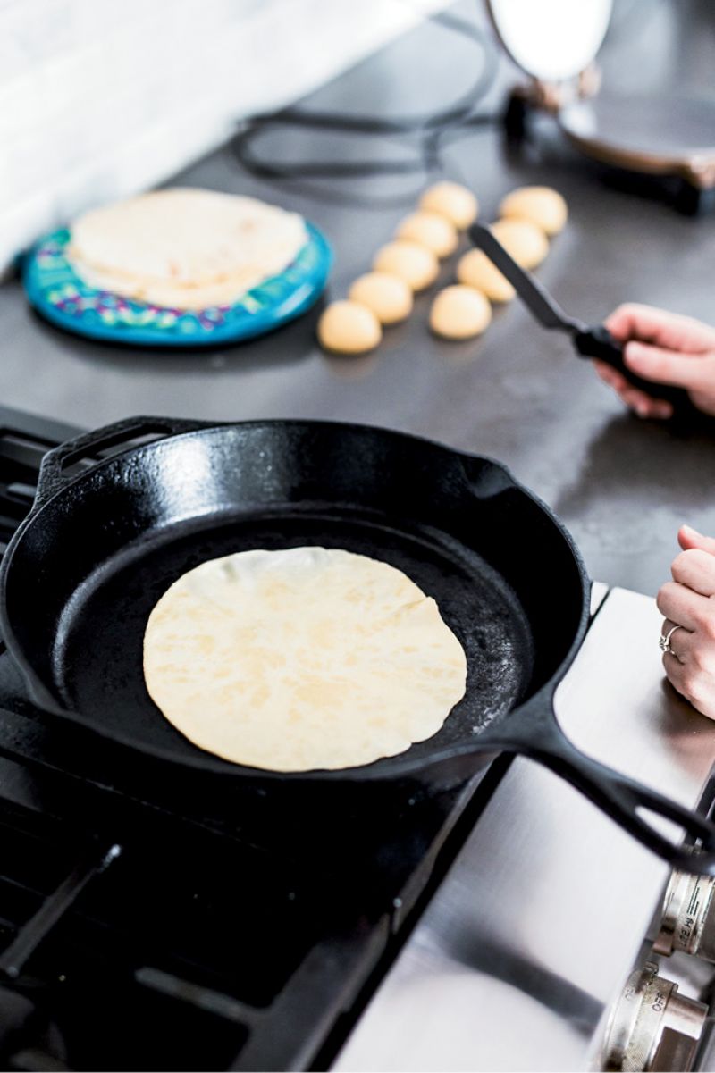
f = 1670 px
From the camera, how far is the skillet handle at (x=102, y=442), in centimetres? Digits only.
102.1
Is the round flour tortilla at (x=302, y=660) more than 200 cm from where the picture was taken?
No
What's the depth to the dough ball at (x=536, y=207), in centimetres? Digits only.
141.5
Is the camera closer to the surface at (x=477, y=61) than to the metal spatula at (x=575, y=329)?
No
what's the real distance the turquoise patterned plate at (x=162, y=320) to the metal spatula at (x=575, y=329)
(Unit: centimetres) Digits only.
31.1
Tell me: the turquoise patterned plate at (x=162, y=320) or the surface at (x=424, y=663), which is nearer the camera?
surface at (x=424, y=663)
